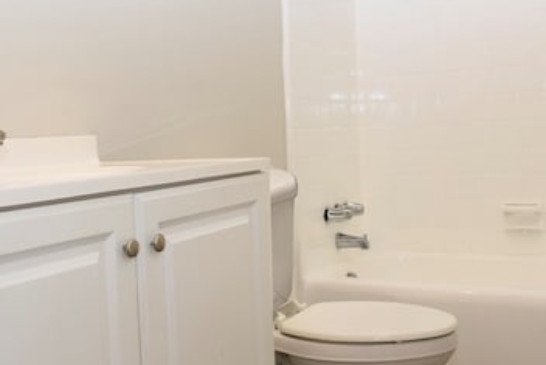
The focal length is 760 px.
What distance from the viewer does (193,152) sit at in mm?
2246

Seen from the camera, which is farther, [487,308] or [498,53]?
[498,53]

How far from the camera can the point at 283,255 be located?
6.92 ft

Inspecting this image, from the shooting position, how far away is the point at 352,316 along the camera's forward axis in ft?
6.89

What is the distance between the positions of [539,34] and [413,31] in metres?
0.55

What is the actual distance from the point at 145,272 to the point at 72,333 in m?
0.17

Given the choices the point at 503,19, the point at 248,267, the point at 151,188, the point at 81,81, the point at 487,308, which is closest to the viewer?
the point at 151,188

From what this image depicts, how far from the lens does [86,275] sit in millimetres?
1065

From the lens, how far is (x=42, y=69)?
1704mm

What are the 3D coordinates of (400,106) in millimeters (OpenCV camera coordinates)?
(581, -345, 3406)

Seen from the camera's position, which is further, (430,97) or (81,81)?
(430,97)

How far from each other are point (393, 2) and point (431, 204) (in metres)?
0.93

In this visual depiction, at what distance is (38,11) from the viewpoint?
5.53ft

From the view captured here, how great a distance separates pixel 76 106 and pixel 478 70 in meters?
1.99

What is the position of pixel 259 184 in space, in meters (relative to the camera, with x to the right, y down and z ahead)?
(-0.03, 0.00, 1.55)

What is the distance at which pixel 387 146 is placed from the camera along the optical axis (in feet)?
11.3

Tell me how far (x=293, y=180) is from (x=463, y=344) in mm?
992

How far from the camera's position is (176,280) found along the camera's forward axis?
125 cm

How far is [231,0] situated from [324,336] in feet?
3.81

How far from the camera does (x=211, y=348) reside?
1348 millimetres

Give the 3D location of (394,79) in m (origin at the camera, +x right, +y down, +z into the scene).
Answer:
(0.56, -0.47, 3.41)

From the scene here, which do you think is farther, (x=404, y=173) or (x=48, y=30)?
(x=404, y=173)

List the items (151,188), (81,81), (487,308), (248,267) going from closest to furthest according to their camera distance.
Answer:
(151,188) < (248,267) < (81,81) < (487,308)
